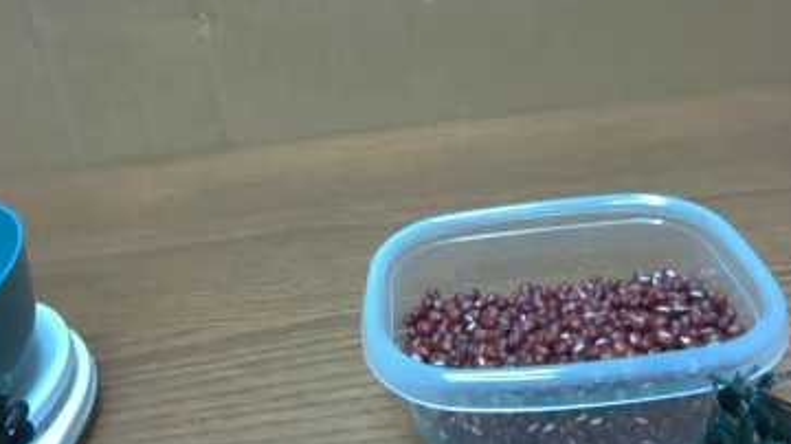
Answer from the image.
What is the projected distance from the fingertips to the bowl at pixel (594, 418) along the approach direction?
Answer:
Approximately 12 cm.
Where's the bowl at pixel (594, 418) relative to the claw, left or right?
Answer:
Right.
